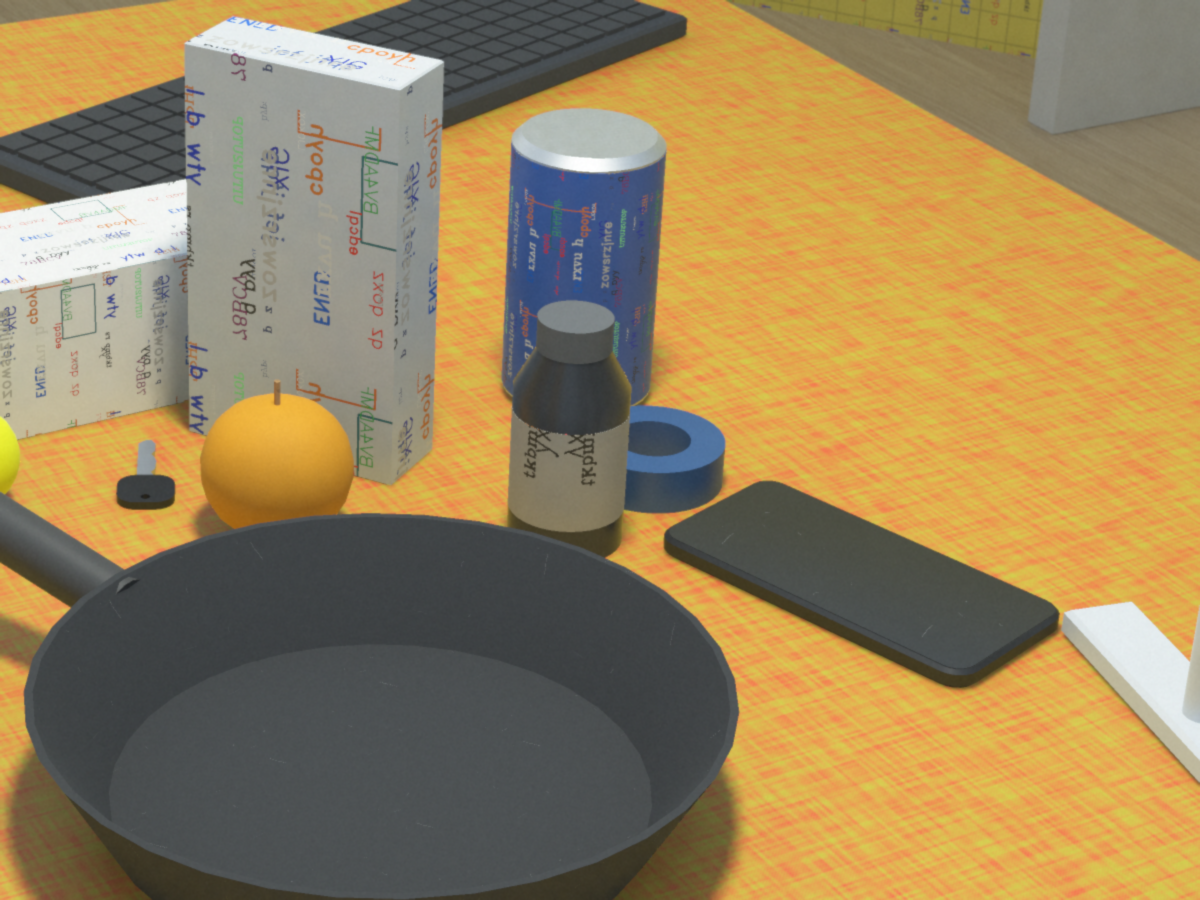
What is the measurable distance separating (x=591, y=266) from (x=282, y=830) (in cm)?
34.0

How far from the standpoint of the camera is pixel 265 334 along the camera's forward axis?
3.904 ft

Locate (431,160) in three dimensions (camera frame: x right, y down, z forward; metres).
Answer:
(-0.067, -0.116, 1.156)

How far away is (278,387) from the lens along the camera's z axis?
1.129 meters

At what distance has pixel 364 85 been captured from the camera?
44.11 inches

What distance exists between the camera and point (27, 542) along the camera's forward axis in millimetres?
1042

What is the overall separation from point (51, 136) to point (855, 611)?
0.567m

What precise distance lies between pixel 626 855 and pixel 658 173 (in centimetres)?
39.6

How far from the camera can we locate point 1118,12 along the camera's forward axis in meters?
3.715

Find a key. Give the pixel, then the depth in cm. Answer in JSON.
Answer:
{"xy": [145, 484], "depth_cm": 117.8}

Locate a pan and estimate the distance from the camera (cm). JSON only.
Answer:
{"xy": [370, 709], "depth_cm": 103.8}

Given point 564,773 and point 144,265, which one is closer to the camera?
point 564,773

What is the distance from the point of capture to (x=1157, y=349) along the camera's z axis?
4.443 ft

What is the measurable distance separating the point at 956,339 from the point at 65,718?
0.531 m

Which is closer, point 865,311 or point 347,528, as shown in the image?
point 347,528

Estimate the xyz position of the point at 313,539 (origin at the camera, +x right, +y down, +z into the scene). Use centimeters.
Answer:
(-10.6, 3.3, 107.5)

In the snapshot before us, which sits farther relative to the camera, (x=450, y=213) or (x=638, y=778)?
(x=450, y=213)

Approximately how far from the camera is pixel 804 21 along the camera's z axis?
4.100 m

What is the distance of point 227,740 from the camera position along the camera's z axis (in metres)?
1.016
